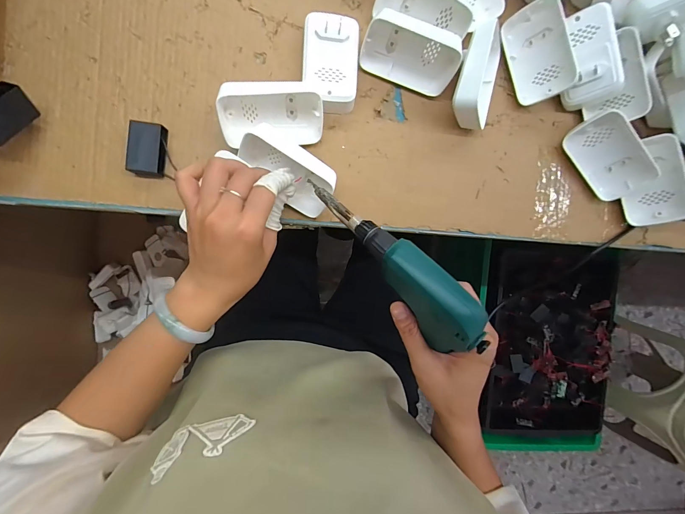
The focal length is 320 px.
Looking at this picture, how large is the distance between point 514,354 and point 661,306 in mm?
910

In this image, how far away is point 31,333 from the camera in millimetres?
819

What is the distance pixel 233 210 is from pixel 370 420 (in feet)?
0.681

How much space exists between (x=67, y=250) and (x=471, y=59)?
1.076 metres

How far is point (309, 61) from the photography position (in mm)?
317

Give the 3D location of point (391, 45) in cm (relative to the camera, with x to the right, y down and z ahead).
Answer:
(5.1, -22.3, 33.4)

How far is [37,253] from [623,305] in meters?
1.948

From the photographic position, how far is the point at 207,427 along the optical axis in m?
0.230

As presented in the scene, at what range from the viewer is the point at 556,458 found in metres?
1.269

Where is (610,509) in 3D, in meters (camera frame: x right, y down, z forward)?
(1.111, 1.044, 1.321)

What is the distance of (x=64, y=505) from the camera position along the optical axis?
0.220 metres

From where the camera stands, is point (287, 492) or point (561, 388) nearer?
point (287, 492)

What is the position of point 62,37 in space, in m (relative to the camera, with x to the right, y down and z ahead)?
(-0.270, -0.212, 0.311)

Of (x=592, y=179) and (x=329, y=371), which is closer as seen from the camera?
(x=329, y=371)

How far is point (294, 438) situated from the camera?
23.1 cm

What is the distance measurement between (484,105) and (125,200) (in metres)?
0.397

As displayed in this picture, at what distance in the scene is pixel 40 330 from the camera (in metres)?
0.841

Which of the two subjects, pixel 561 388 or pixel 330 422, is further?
pixel 561 388

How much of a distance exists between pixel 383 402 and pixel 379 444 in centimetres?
6.2

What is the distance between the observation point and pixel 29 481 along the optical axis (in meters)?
0.227

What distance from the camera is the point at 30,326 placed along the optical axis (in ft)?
2.675

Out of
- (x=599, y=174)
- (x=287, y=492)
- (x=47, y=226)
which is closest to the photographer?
(x=287, y=492)

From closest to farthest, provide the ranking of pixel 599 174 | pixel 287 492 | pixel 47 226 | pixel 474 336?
pixel 287 492 → pixel 474 336 → pixel 599 174 → pixel 47 226
